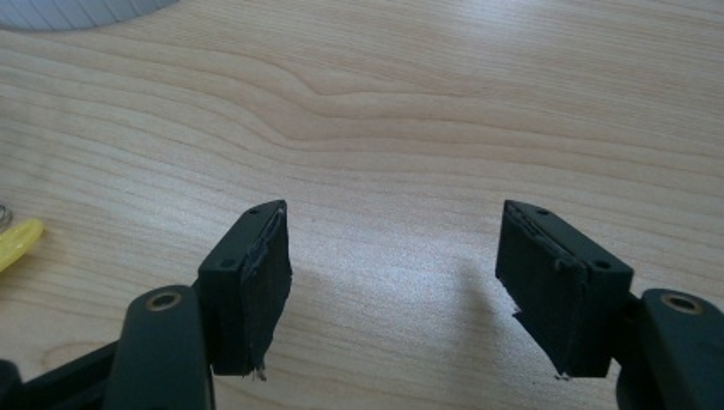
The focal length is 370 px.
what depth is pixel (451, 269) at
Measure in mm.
120

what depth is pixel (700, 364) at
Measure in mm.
50

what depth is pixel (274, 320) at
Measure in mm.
80

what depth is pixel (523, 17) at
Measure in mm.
174

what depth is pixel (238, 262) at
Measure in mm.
67

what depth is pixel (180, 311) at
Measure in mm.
61

